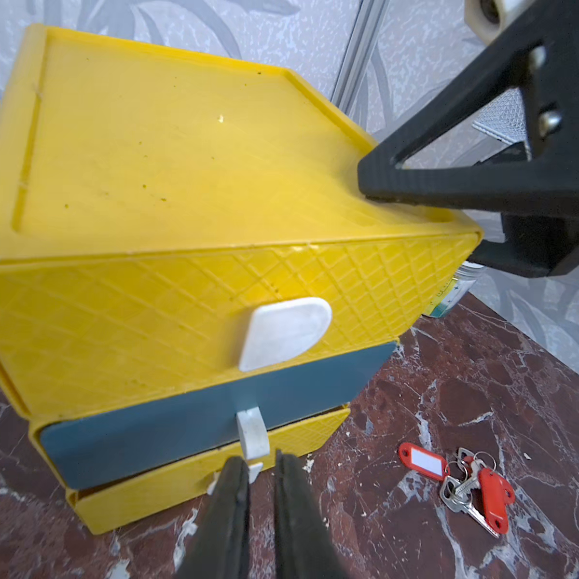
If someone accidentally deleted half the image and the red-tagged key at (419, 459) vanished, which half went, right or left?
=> right
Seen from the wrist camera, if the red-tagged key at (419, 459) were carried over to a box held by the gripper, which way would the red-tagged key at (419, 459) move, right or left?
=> left
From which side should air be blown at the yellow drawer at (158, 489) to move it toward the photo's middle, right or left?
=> left
